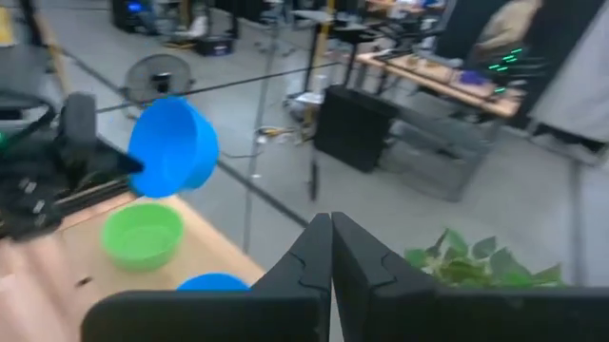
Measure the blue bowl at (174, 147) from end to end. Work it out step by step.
Physical span ≈ 11.0 cm
Opposite edges: (168, 98), (177, 191)
Span in the image = √((177 − 168)² + (191 − 98)²) = 93 px
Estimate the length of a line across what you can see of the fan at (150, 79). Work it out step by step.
Physical span ≈ 54.7 cm
Opposite edges: (123, 89), (189, 67)
Span in the image = √((189 − 123)² + (89 − 67)²) = 70 px
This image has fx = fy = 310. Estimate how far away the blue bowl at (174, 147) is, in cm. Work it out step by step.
Distance = focal length × physical span / span in the image = 310 × 11.0 / 93 = 36.7 cm
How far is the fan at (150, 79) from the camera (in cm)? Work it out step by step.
Distance = focal length × physical span / span in the image = 310 × 54.7 / 70 = 242.2 cm
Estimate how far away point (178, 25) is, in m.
4.447
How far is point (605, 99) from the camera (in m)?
3.557
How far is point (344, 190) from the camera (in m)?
2.394
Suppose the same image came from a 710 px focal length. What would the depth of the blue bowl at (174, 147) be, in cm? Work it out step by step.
Distance = focal length × physical span / span in the image = 710 × 11.0 / 93 = 84.0 cm
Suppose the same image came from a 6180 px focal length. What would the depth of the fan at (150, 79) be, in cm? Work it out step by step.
Distance = focal length × physical span / span in the image = 6180 × 54.7 / 70 = 4829.2 cm
